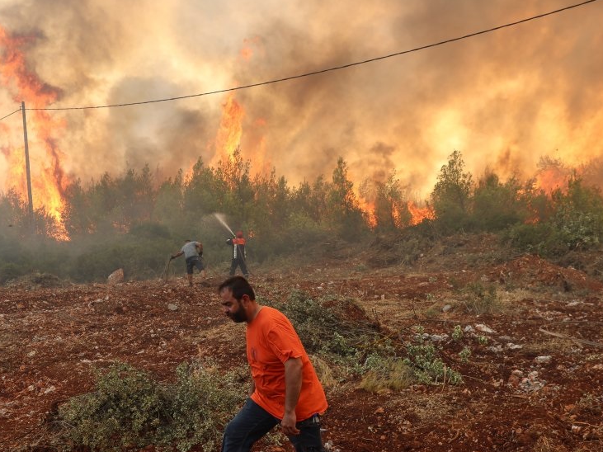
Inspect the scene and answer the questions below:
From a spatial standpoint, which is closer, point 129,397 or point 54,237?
point 129,397

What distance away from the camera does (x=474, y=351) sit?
713 cm

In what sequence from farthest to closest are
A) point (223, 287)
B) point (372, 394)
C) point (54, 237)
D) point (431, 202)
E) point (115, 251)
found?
point (54, 237), point (431, 202), point (115, 251), point (372, 394), point (223, 287)

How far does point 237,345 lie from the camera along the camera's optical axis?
25.8ft

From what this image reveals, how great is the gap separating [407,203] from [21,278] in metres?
24.8

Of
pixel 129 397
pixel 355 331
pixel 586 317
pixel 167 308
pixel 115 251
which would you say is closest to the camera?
pixel 129 397

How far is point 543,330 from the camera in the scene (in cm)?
810

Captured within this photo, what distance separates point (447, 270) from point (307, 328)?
12.7 metres

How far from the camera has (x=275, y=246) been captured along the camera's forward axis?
95.2 ft

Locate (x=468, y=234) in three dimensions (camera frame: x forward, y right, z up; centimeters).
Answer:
(2384, 768, -40)

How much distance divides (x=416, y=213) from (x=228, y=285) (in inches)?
1419

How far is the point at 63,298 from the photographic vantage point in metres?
13.2

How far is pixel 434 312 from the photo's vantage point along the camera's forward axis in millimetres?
9762

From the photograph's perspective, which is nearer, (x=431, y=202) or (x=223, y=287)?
(x=223, y=287)

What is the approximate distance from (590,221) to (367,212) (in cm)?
1569

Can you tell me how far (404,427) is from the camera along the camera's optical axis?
484 cm

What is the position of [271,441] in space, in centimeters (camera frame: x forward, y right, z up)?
(460, -27, -196)

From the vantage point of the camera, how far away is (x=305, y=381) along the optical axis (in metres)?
3.03

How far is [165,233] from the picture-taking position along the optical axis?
2879 cm

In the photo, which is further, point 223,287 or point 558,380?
point 558,380

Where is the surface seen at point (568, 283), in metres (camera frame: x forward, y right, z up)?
(12.36, 6.28, -1.35)

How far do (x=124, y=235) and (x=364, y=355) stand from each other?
26.2 m

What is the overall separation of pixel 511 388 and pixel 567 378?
2.23ft
